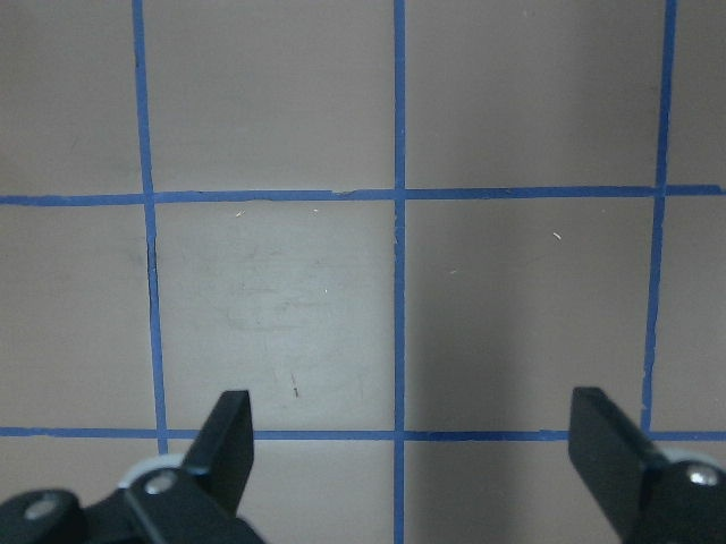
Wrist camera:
camera proximity the spot at (432, 69) vs the spot at (678, 499): the spot at (678, 499)
range to the spot at (570, 147): 0.483 m
lens-to-spot at (361, 254) distance: 0.496 m
depth to the spot at (568, 49): 0.474 m
the spot at (184, 445) depth from viewpoint: 0.516 m
the spot at (116, 254) depth (from camera): 0.504 m
the spot at (361, 254) → the spot at (568, 49) length: 0.265 m
